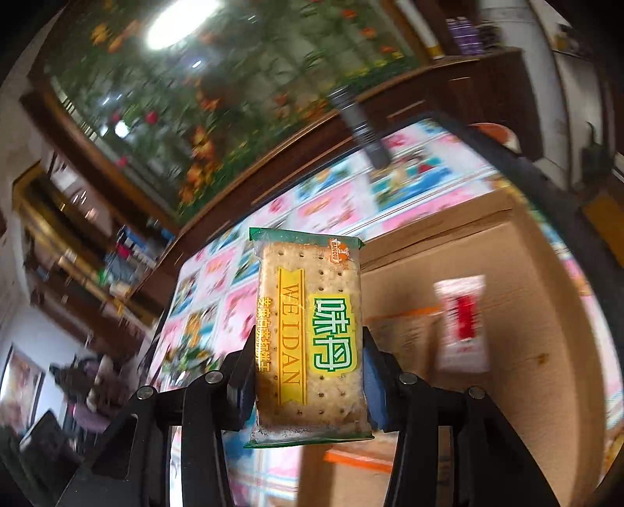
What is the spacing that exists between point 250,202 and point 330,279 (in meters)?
1.28

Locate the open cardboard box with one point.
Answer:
(518, 296)

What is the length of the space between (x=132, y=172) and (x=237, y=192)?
78.2 centimetres

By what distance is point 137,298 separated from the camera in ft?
5.76

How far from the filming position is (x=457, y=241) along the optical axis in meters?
0.20

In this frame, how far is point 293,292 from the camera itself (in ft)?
0.34

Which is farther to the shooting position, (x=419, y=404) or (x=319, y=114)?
(x=319, y=114)

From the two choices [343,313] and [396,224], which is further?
[396,224]

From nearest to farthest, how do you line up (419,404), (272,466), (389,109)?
(419,404) < (272,466) < (389,109)

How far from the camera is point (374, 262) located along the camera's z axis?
9.62 inches

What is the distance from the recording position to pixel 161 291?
1.57 m

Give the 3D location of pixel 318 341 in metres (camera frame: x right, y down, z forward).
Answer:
(0.004, 0.031, 0.099)

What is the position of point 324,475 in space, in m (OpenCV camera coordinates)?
(0.013, 0.161, 0.136)

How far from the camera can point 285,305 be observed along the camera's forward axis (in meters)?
0.10

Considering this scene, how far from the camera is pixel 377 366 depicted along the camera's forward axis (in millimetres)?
84

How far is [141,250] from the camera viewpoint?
1473 mm

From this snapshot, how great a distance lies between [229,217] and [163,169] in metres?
0.55

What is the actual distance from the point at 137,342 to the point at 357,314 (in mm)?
4119
